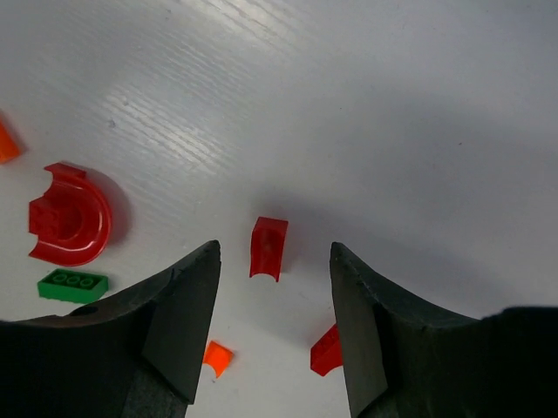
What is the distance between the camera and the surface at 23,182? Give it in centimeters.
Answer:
18.3
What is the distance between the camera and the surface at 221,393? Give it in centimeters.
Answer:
22.6
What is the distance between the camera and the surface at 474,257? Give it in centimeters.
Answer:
17.6
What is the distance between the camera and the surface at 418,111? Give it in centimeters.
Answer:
15.4
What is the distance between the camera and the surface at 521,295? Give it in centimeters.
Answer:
18.2
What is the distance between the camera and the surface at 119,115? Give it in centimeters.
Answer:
16.5
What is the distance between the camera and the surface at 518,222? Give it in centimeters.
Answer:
16.8
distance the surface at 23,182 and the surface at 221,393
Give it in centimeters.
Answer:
17.4
